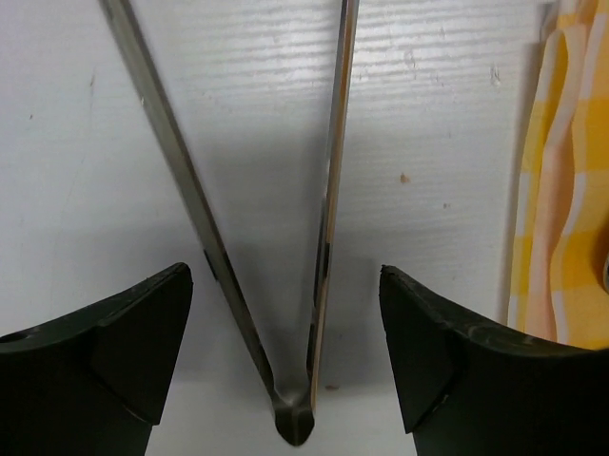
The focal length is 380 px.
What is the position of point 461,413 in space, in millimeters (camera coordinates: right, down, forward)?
(33, 36, 73)

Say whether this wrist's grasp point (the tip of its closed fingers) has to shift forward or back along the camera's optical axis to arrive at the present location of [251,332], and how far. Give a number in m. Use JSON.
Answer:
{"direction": "forward", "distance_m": 0.024}

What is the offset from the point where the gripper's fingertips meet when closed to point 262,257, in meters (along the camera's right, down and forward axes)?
(-0.010, -0.005, 0.013)

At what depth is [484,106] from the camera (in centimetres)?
14.3

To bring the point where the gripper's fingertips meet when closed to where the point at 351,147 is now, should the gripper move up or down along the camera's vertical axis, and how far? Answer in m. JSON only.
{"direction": "up", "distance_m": 0.050}

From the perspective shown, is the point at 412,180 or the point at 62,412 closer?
the point at 62,412

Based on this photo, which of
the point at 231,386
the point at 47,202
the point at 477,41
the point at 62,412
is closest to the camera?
the point at 62,412

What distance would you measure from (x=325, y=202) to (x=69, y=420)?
0.365 feet

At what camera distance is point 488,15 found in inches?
5.27

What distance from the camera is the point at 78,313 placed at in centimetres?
9.4

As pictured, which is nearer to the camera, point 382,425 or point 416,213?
point 416,213

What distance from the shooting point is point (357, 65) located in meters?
0.140

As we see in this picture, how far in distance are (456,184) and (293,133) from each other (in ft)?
0.227

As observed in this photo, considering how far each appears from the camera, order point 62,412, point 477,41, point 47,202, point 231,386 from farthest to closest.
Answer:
point 231,386
point 47,202
point 477,41
point 62,412

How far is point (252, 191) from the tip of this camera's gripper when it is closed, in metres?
0.036

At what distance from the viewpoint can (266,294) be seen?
16.7 centimetres

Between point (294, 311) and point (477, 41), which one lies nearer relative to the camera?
point (477, 41)

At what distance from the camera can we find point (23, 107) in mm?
146

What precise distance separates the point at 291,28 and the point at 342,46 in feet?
0.064

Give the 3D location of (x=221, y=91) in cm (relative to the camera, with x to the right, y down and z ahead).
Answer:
(-2.9, -5.4, 14.3)

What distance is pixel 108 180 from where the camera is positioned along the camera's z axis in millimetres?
154

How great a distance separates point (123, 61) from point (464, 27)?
5.04 inches

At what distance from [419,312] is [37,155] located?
0.516ft

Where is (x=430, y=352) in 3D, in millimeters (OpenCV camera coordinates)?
(32, 29, 89)

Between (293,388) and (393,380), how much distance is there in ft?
0.159

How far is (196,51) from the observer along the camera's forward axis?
0.139m

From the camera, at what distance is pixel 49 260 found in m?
0.165
